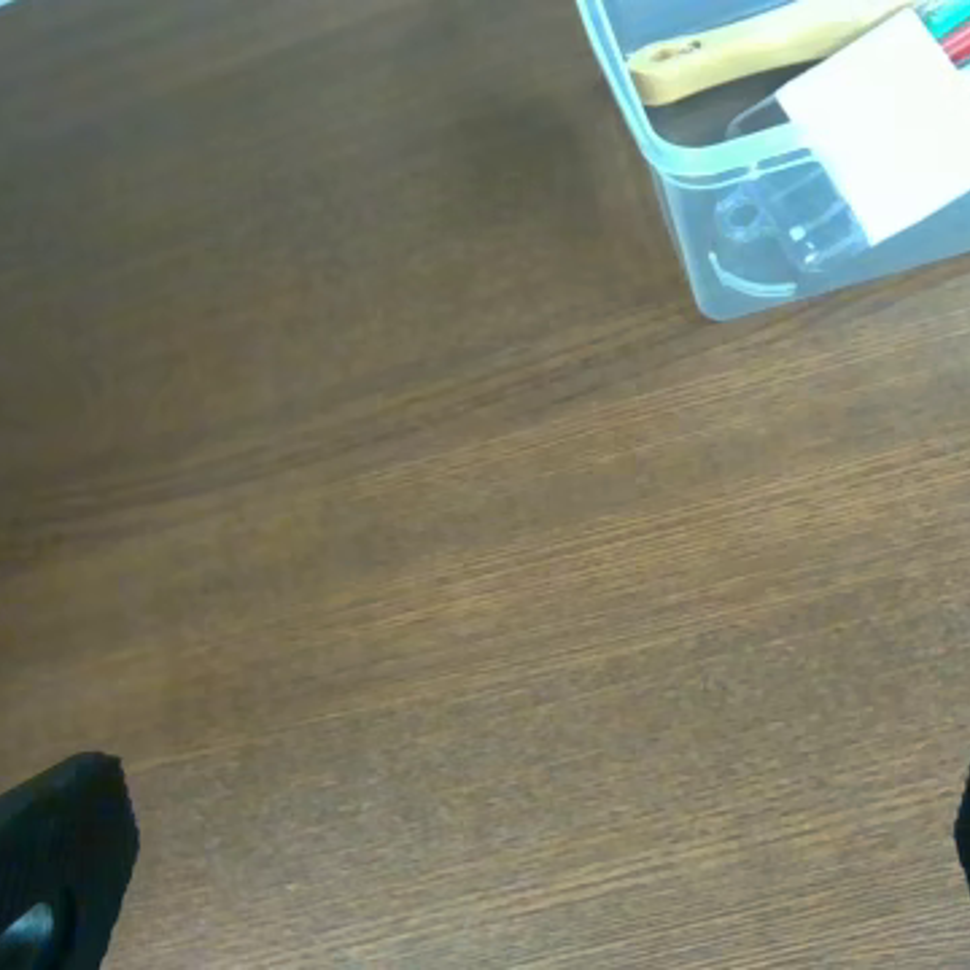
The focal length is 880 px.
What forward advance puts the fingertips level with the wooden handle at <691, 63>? Around 33.3 centimeters
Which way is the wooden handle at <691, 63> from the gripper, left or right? Right
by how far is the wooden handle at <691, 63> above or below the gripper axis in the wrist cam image Up by 7.1 centimeters
